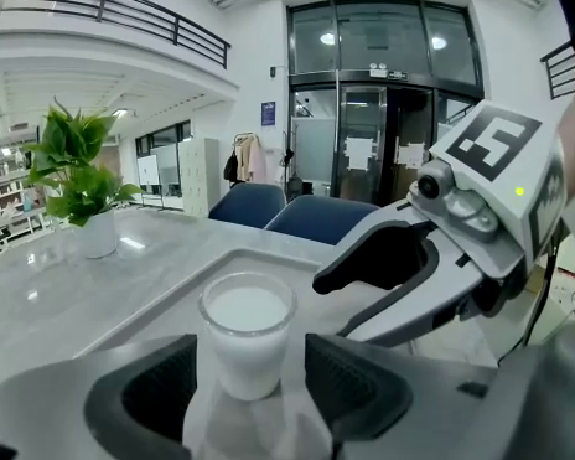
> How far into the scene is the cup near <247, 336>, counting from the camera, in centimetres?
8.2
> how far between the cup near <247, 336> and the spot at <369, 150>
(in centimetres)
378.0
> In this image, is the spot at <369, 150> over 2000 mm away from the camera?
yes
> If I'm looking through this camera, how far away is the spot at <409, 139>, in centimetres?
292.6
